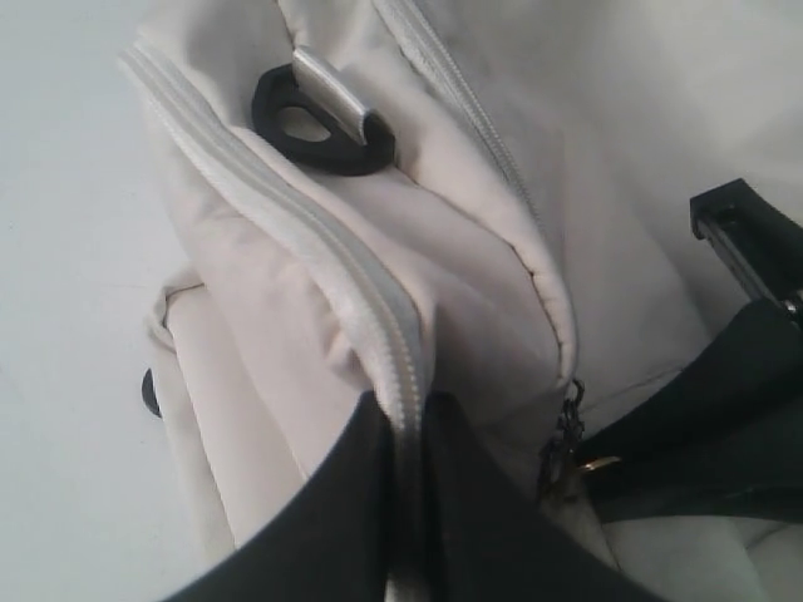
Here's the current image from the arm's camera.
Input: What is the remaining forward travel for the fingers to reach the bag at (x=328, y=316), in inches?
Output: 0.4
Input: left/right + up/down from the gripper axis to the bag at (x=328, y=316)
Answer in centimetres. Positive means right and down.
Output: (-1.6, -2.1)
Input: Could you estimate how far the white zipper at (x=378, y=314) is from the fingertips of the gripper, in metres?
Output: 0.028
